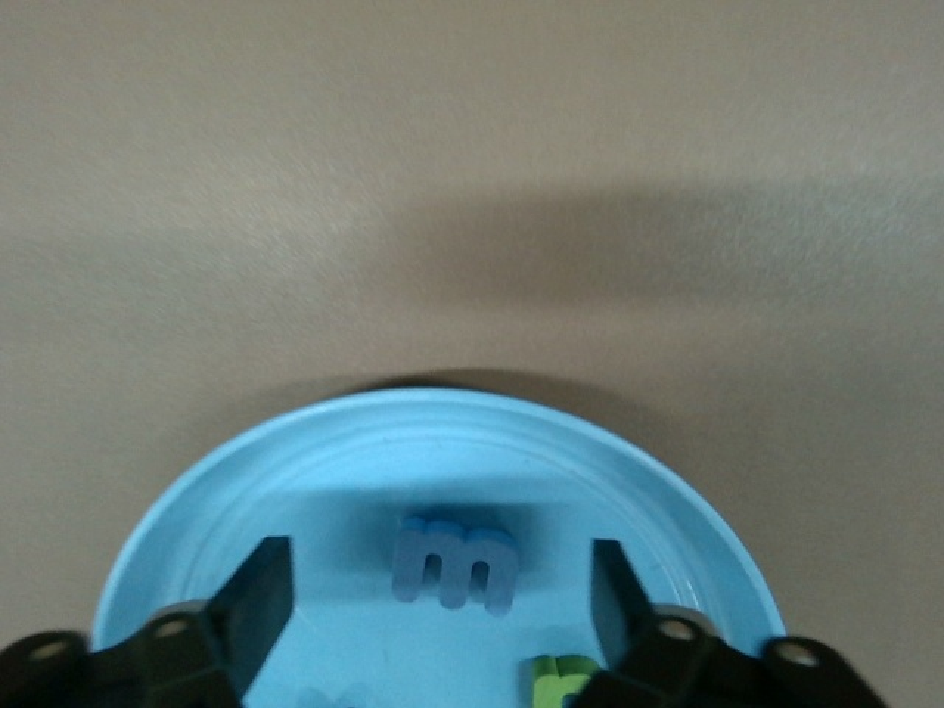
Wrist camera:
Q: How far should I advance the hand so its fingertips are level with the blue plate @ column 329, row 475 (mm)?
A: about 6 mm
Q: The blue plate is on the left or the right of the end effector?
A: left
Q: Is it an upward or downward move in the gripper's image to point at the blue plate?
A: up
